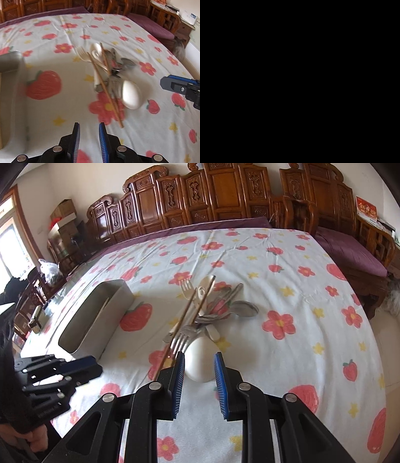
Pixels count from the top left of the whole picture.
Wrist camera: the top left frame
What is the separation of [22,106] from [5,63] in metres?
0.14

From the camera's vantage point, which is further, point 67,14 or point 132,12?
point 132,12

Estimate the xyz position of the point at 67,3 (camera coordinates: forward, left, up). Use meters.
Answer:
(0.994, 0.305, 0.805)

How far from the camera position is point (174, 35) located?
44.03 inches

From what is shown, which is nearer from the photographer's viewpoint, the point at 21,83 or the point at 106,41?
the point at 21,83

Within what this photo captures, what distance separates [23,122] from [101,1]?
93.3 cm

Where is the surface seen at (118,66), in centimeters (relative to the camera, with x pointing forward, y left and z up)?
(30.0, -4.8, 4.0)

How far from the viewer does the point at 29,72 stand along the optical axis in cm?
24.1

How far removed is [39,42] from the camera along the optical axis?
334mm

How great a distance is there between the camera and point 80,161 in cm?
14.3

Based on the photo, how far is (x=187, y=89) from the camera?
11.8cm

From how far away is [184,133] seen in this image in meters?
0.20

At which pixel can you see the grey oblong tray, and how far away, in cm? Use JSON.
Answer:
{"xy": [1, 65], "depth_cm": 21.1}

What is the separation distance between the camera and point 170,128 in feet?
0.67

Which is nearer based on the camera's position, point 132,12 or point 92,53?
point 92,53

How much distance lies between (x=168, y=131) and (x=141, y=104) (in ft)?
0.27

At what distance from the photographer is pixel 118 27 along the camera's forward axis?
19.42 inches

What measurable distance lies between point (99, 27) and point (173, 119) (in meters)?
0.42
